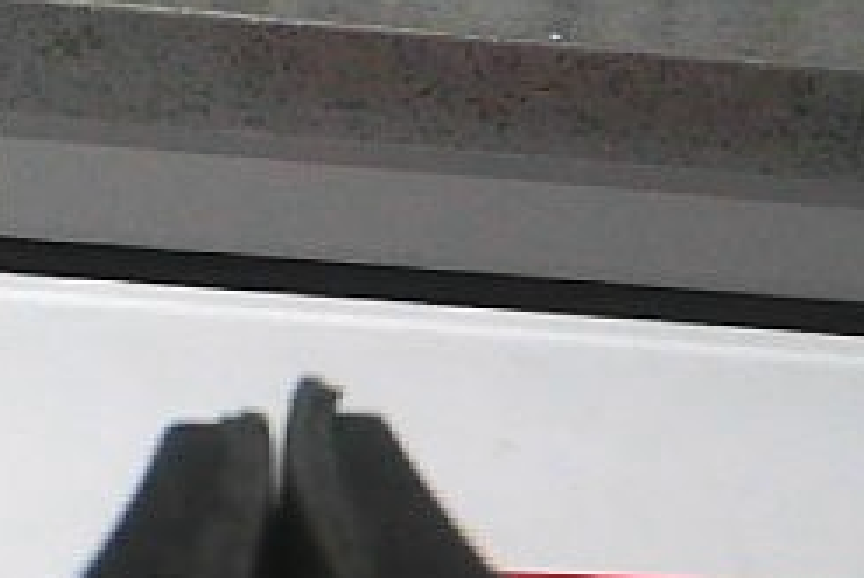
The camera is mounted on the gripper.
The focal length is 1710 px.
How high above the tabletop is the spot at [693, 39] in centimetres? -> 9.5
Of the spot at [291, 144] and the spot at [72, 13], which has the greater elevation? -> spot at [72, 13]
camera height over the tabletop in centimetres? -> 26.8
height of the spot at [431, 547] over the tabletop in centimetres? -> 21.2
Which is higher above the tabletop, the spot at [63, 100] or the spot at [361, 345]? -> spot at [63, 100]
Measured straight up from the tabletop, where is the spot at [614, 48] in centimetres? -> 9.4
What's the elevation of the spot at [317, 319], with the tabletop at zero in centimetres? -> 0.0
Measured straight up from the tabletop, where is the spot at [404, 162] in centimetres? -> 4.8
